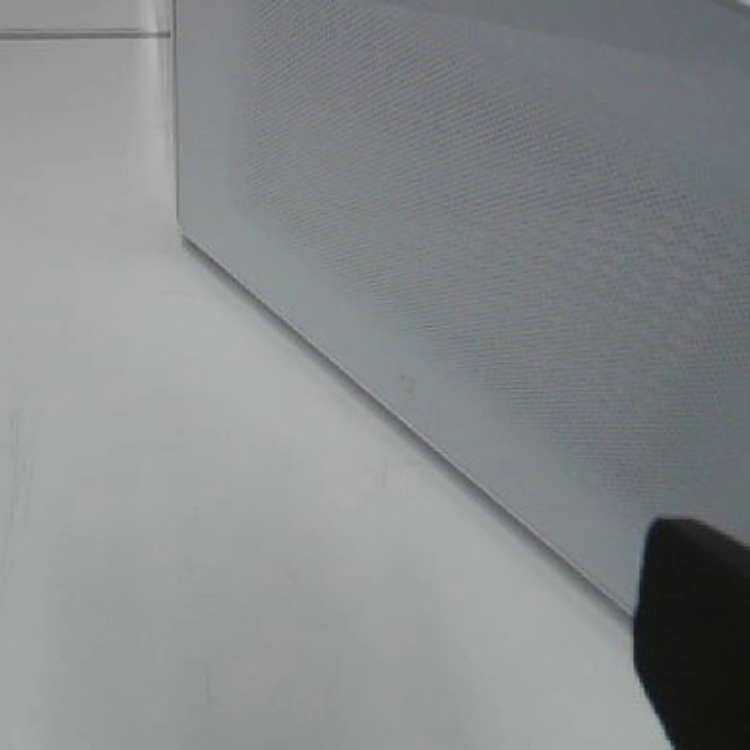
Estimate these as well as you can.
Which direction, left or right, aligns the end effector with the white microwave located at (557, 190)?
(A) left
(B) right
B
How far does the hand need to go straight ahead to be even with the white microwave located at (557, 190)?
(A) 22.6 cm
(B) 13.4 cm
A
